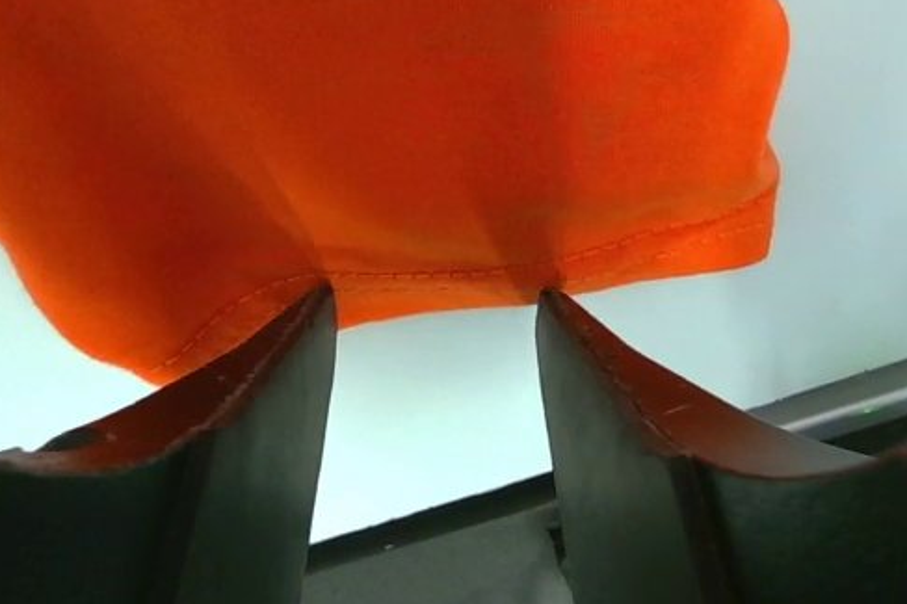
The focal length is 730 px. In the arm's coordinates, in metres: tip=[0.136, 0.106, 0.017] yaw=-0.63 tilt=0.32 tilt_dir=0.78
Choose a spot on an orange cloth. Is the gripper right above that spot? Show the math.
Orange cloth: pixel (426, 41)
Where the gripper would land: (435, 306)
Gap right in the picture ≈ -0.001 m
Gap up in the picture ≈ 0.059 m
Picture right, in the arm's axes = (cos(yaw), sin(yaw)) = (cos(-0.63), sin(-0.63)) = (0.808, -0.589)
Picture up, in the arm's axes = (-sin(yaw), cos(yaw)) = (0.589, 0.808)
Move = gap right · picture right + gap up · picture up = -0.001 · (0.808, -0.589) + 0.059 · (0.589, 0.808) = (0.034, 0.048) m
Target = tip + move = (0.136, 0.106) + (0.034, 0.048) = (0.170, 0.154) m
Length of the move = √(0.034² + 0.048²) = 0.059 m
Lined up (within 0.02 m)? 0.059 ≥ 0.02, so no
